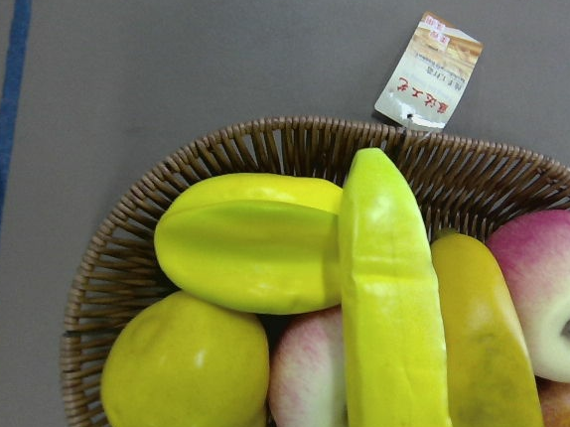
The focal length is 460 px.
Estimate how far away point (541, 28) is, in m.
0.290
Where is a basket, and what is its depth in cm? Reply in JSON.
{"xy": [472, 185], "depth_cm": 25.6}
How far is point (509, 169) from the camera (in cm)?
24.6
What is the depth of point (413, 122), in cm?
27.2
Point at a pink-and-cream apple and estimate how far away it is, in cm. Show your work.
Position in the image: (557, 256)
Endpoints: (553, 210), (553, 379)
Apparent size = 379 - 210 = 169 px
Physical size: about 8.0 cm
Distance = focal length * physical size / apparent size = 460 * 8.0 / 169 = 21.8 cm
